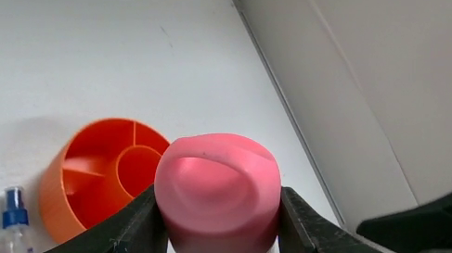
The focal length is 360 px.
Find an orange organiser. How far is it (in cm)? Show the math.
Pixel: (104, 180)
Edges: (42, 217), (150, 129)
Apparent size = sqrt((150 - 42)^2 + (217 - 129)^2) = 139 px
Actual size ≈ 14.6 cm
Distance = focal length * actual size / apparent size = 360 * 14.6 / 139 = 37.8 cm
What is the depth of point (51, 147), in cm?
42.9
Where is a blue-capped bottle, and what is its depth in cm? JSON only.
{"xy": [16, 242], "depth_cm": 35.9}
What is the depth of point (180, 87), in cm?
62.1
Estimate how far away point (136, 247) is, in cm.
9.3
